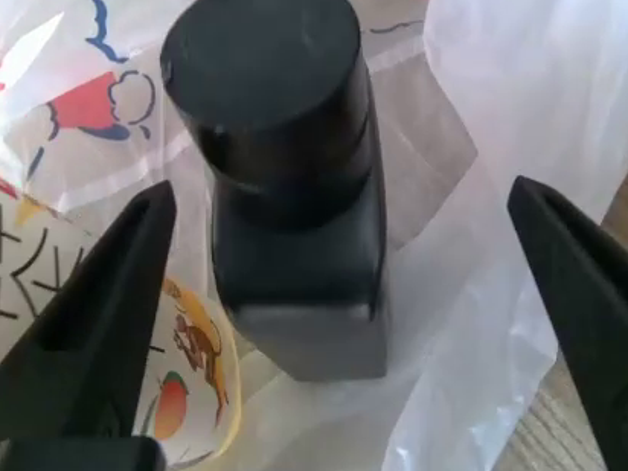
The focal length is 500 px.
- Which is further off, pixel (296, 447) or the black pump bottle at (282, 179)?
[a] pixel (296, 447)
[b] the black pump bottle at (282, 179)
- a
- Is pixel (288, 339) farther from the camera than pixel (497, 131), or is it the other way around?
[a] pixel (497, 131)
[b] pixel (288, 339)
- a
- Pixel (389, 34) is less than 0.3 m from camera, true?
[a] No
[b] Yes
- b
- What is the depth value of pixel (564, 301)?
[a] 0.102 m
[b] 0.050 m
- a
- What's the camera depth reading for pixel (551, 28)?
[a] 0.062 m
[b] 0.154 m
[c] 0.098 m
[d] 0.244 m
- b
